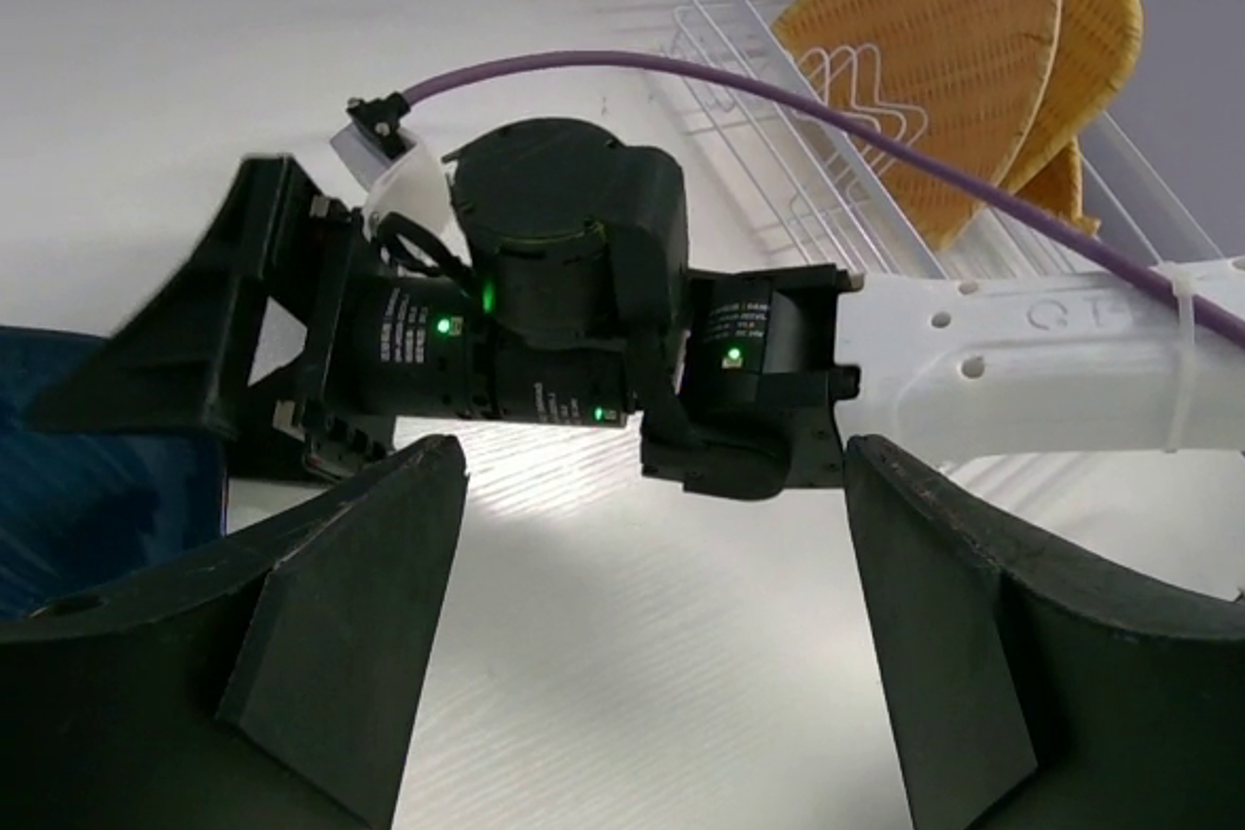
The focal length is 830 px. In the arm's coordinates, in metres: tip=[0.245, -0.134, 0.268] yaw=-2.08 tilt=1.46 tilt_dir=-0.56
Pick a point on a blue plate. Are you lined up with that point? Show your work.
Blue plate: at (96, 507)
Spot straight below the gripper: (417, 695)
Error right in the picture ≈ -0.134 m
Error up in the picture ≈ 0.056 m
Picture right, in the arm's axes = (cos(yaw), sin(yaw)) = (cos(-2.08), sin(-2.08)) = (-0.487, -0.873)
Picture up, in the arm's axes = (-sin(yaw), cos(yaw)) = (0.873, -0.487)
Move = error right · picture right + error up · picture up = -0.134 · (-0.487, -0.873) + 0.056 · (0.873, -0.487) = (0.114, 0.090) m
Target = tip + move = (0.245, -0.134) + (0.114, 0.090) = (0.359, -0.044) m
Length of the move = √(0.114² + 0.090²) = 0.145 m
Lined up (within 0.02 m)? 0.145 ≥ 0.02, so no
